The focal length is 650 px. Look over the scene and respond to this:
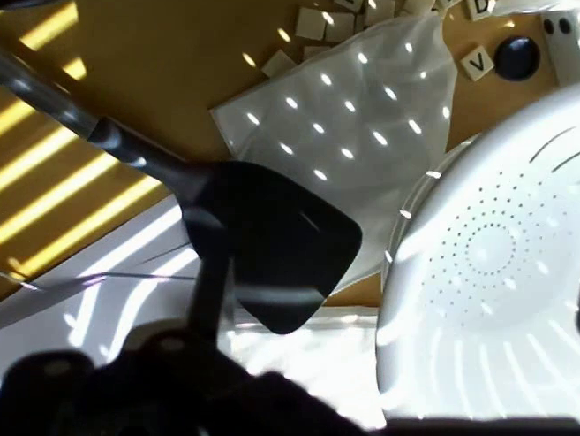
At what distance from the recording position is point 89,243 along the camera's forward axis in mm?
432

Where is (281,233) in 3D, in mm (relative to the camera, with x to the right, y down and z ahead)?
(-6, 10, 418)

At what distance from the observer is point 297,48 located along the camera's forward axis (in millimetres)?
422

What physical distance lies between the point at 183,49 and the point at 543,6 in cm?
22.9

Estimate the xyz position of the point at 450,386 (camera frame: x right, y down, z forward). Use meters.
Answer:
(0.086, 0.090, 0.350)

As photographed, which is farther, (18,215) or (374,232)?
(374,232)

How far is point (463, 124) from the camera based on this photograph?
45.6cm

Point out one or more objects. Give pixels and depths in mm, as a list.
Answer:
- black spatula (275,237): 418 mm

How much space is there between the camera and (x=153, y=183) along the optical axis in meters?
0.429

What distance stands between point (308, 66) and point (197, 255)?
0.145 metres

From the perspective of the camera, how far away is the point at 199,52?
1.351 ft

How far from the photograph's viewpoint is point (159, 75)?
411 mm

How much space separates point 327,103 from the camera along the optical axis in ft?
1.410

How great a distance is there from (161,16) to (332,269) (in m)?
0.193

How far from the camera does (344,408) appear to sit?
0.482 metres

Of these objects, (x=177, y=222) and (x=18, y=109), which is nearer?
(x=18, y=109)

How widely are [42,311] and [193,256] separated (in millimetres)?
103

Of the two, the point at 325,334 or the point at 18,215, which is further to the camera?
the point at 325,334
